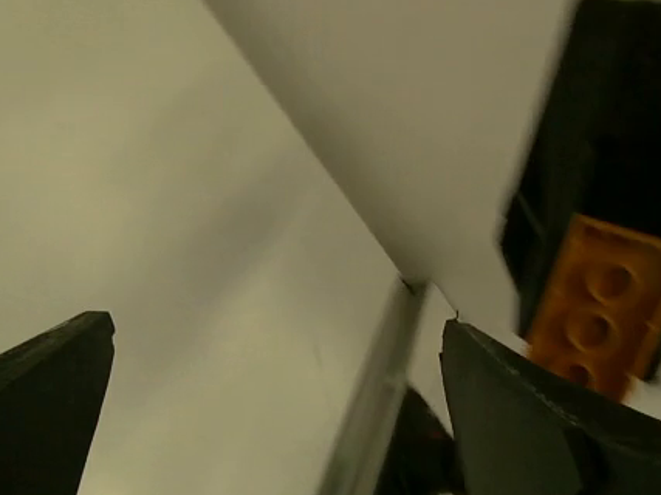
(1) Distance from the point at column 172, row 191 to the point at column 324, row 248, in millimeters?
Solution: 223 millimeters
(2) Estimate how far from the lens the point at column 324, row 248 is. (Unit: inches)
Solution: 28.8 inches
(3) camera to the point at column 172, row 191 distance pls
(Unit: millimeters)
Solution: 566 millimeters
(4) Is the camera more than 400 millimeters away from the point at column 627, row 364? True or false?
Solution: false
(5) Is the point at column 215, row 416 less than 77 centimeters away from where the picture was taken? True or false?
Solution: true
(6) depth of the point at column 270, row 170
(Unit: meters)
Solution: 0.698 meters
